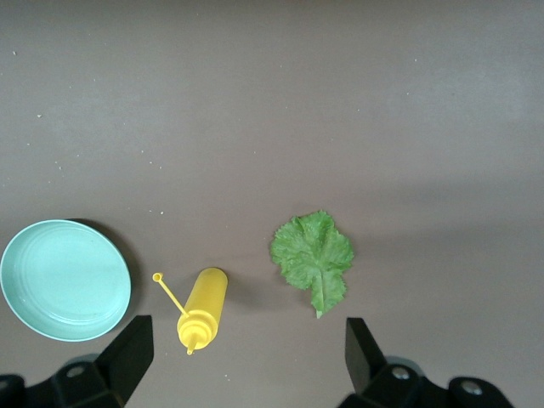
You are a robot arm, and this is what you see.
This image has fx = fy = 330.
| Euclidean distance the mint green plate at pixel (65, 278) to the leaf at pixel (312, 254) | 0.393 metres |
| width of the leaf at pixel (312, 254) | 0.114 metres |
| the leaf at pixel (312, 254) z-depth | 0.500 metres |
